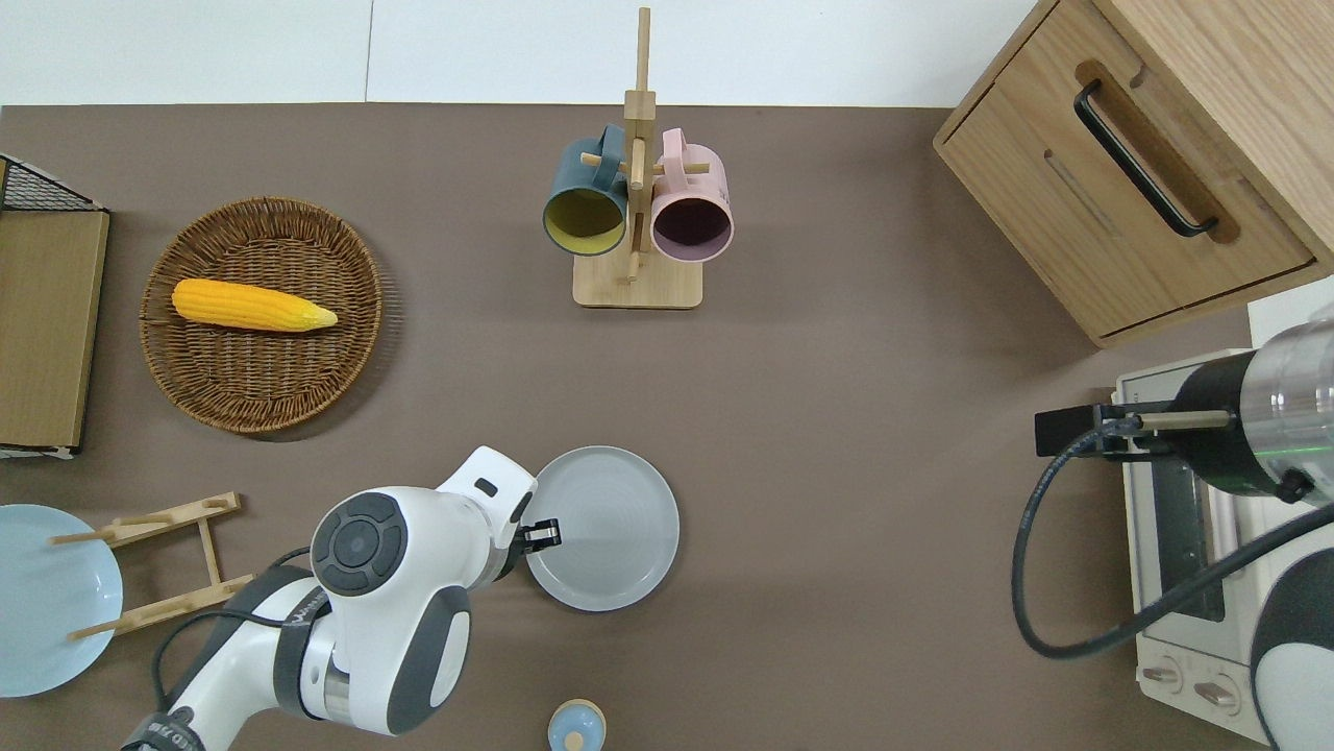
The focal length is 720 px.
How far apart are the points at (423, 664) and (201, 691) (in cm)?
14.4
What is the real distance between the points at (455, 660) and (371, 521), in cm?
13.7
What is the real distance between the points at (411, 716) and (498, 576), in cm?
18.3
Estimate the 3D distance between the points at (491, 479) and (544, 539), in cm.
13.6
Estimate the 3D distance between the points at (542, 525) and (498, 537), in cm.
13.4
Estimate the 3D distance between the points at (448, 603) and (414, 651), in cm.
3.9
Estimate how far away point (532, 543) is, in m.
0.724
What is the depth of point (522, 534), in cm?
70.9
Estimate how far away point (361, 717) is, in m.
0.503
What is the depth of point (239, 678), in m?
0.510
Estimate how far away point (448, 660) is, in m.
0.538
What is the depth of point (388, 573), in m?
0.484
